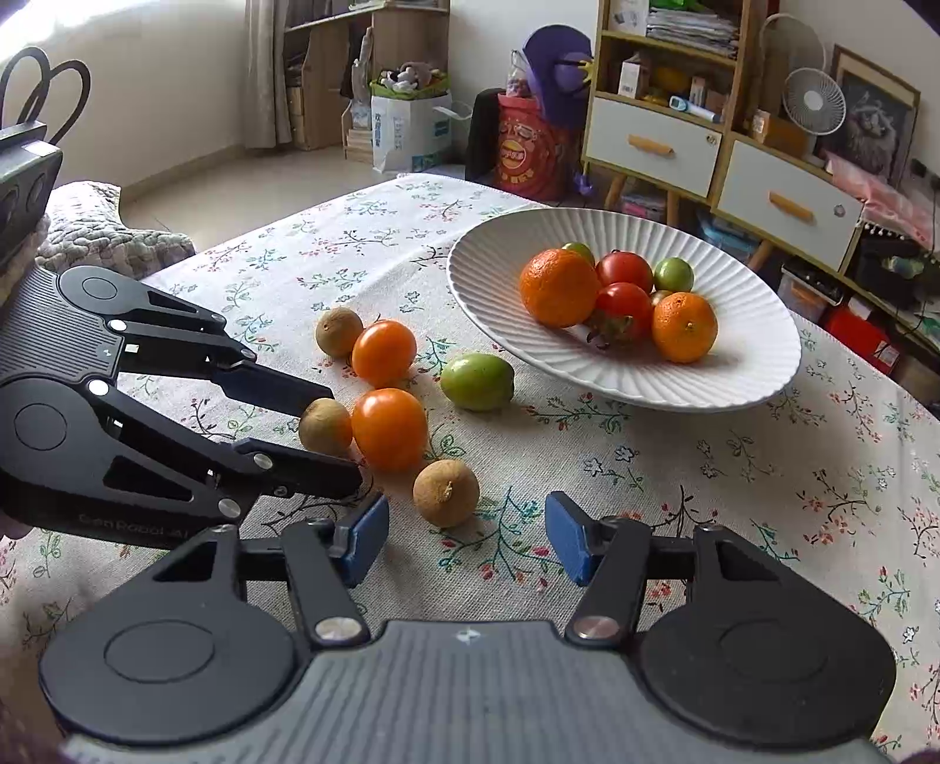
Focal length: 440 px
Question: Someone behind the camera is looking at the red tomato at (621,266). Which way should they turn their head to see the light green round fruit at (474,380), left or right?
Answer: left

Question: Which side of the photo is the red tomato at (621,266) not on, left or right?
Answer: left

